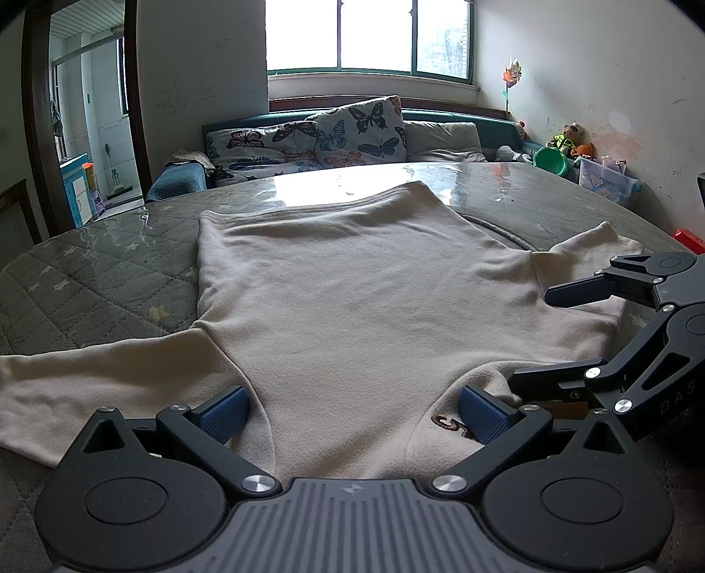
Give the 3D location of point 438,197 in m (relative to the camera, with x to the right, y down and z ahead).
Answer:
(0.113, -0.157, 0.414)

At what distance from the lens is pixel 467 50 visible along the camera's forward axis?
229.6 cm

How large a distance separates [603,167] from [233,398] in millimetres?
2264

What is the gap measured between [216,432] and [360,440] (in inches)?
2.39

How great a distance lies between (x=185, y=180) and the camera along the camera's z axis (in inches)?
41.40

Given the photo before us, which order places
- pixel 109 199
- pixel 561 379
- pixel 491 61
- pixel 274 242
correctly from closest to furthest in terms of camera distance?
pixel 561 379
pixel 274 242
pixel 491 61
pixel 109 199

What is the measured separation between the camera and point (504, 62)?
80.93 inches

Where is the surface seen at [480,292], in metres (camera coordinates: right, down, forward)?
(0.097, -0.016, 0.239)

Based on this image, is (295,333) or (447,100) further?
(447,100)

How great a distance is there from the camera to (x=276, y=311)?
212 millimetres

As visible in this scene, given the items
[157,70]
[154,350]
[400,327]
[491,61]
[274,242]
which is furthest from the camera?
[491,61]

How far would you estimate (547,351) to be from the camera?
0.604 feet

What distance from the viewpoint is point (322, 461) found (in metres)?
0.12

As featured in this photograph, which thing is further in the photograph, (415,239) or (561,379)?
(415,239)

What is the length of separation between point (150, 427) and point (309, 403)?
79 millimetres

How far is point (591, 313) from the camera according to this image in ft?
0.69

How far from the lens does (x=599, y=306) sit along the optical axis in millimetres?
216

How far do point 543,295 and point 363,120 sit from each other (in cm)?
178.1

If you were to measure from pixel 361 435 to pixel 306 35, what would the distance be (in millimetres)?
2919

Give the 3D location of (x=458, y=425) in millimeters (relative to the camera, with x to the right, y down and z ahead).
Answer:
(47, 51, 138)

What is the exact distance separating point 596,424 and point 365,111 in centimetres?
196.4

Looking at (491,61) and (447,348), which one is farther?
(491,61)

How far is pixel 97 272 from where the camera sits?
0.869 feet
